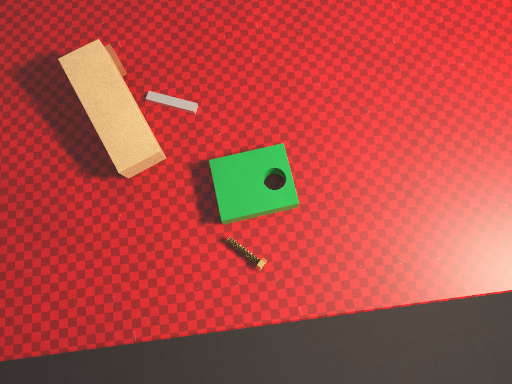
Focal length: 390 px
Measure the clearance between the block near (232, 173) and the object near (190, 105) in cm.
about 7 centimeters
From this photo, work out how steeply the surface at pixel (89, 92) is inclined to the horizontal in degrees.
about 9°
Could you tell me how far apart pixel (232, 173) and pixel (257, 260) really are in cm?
about 10 centimeters
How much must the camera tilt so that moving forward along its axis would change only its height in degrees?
about 14°
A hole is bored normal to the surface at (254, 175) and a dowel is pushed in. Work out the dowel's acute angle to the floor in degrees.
about 90°
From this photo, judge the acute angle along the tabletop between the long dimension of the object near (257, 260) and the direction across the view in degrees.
about 37°
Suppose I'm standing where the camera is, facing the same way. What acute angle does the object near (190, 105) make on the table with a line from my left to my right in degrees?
about 17°
